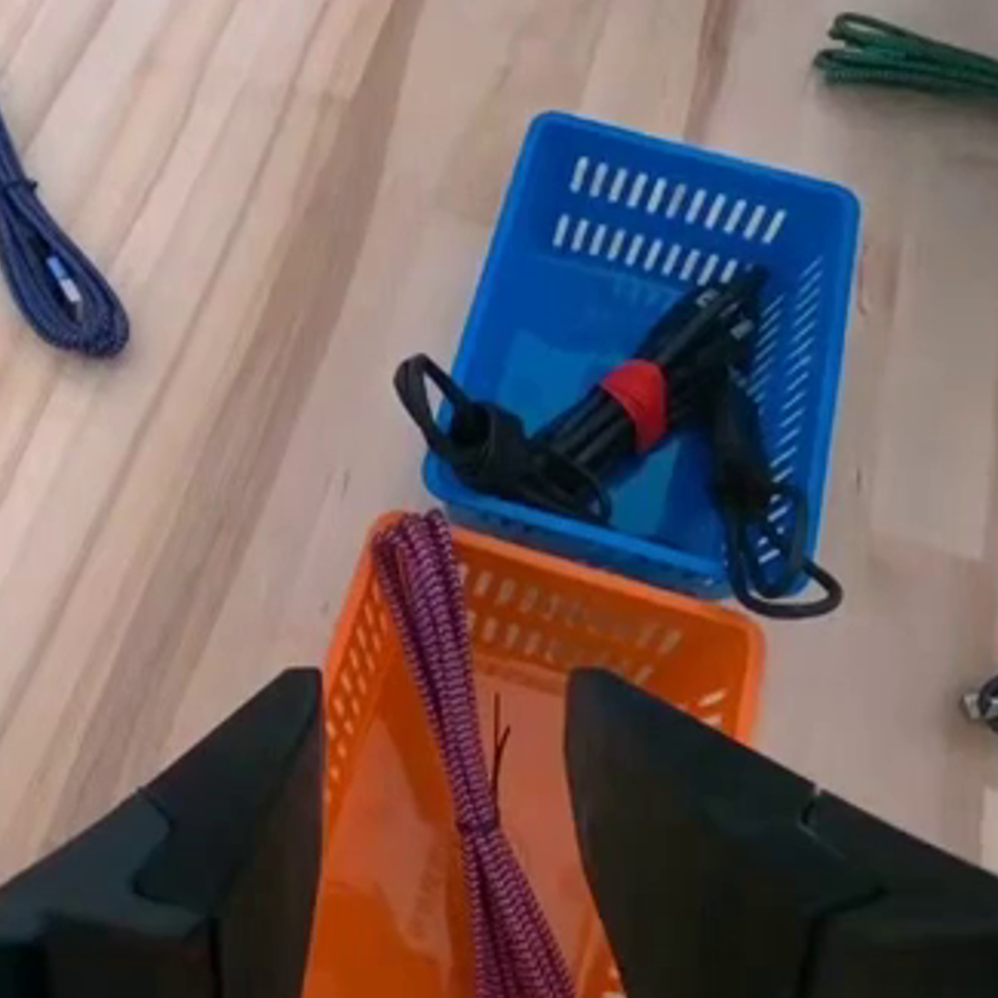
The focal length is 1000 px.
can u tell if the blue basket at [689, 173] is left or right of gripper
right
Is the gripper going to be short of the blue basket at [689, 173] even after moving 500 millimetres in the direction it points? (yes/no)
No
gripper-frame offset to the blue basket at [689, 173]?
Right by 103 millimetres, then up by 60 millimetres, then forward by 271 millimetres
